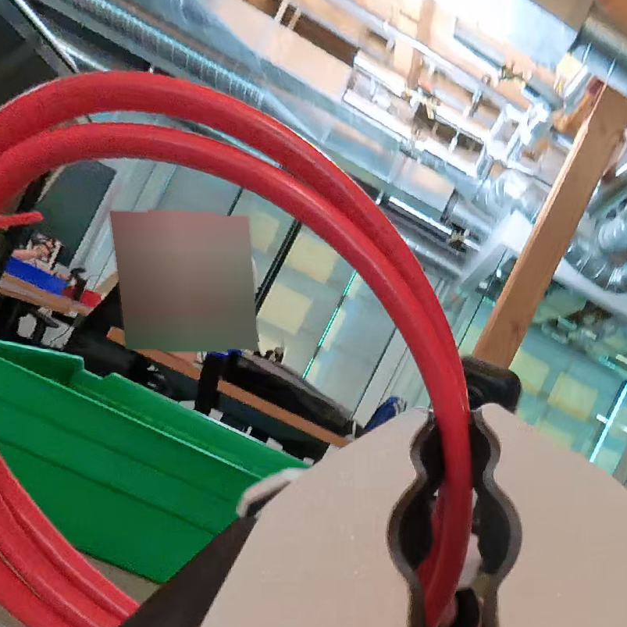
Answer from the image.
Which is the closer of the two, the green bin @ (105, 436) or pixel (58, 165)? Pixel (58, 165) is closer.
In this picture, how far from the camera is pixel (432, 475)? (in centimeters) About 11.6 centimeters.
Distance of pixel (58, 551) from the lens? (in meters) It's 0.152 meters away.
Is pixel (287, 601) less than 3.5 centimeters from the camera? No.
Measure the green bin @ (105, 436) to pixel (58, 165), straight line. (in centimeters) Looks like 36.1 centimeters.
